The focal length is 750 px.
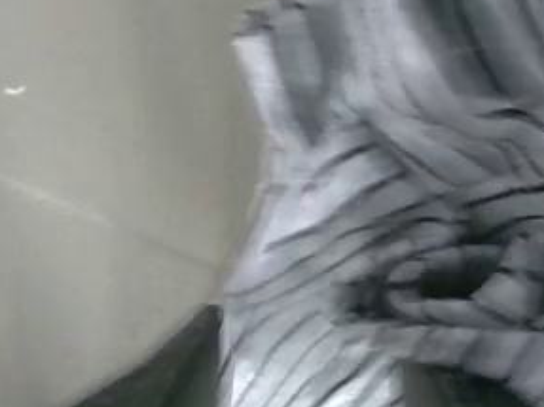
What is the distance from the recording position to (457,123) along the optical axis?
96mm

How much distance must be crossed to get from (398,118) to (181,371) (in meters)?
0.046

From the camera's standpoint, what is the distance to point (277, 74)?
0.363 ft

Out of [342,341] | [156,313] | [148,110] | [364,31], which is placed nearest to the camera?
[364,31]

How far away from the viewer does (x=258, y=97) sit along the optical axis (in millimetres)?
114

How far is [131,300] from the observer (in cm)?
19.5

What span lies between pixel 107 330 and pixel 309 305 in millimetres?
103

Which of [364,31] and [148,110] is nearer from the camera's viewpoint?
[364,31]

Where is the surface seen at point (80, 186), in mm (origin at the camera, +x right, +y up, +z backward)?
(-43, 4, -173)

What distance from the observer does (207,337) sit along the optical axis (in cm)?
12.1

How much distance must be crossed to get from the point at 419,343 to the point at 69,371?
15.7 centimetres

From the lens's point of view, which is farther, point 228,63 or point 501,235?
point 228,63

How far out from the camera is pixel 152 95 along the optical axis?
145 mm

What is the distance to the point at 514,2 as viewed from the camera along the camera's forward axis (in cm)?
9.2

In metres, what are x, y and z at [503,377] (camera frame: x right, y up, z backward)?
(0.032, -0.024, -0.101)

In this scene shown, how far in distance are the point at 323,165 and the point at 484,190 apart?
23 millimetres

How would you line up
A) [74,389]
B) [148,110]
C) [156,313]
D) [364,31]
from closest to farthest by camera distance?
[364,31], [148,110], [156,313], [74,389]

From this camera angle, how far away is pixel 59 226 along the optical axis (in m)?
0.187

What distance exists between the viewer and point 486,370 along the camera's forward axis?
0.102 meters

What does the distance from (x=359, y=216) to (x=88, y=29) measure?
0.217 feet

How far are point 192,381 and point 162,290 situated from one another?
85 millimetres

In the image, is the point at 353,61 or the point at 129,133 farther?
the point at 129,133

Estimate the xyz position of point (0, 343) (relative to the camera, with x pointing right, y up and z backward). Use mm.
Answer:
(-86, -45, -243)
